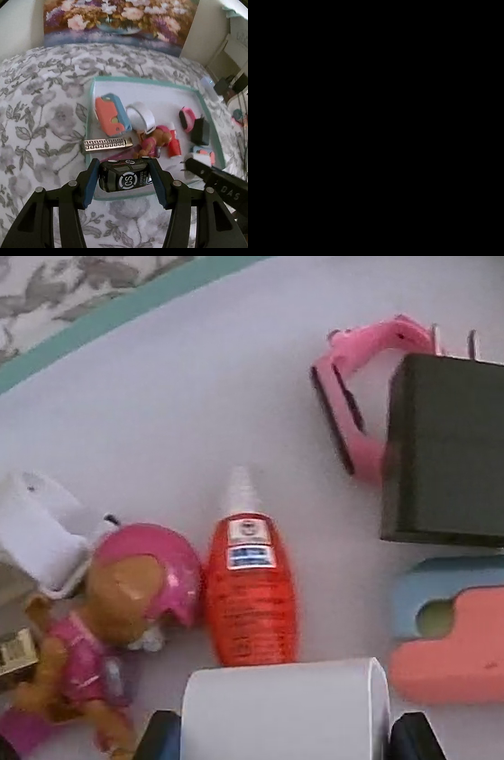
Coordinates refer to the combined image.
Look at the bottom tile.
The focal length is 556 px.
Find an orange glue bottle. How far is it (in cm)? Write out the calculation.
Position in the image: (251, 589)
Opposite edges: (203, 572), (290, 564)
Size in the image = √((290 − 203)² + (572 − 564)²) = 87 px
Physical size ≈ 2.7 cm
Depth = focal length × physical size / size in the image = 556 × 2.7 / 87 = 17.3 cm
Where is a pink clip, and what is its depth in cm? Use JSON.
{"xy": [342, 405], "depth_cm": 17.6}
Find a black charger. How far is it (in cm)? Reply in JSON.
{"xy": [462, 449], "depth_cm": 13.8}
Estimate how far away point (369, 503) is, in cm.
18.3
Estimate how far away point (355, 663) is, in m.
0.11
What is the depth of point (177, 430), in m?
0.22
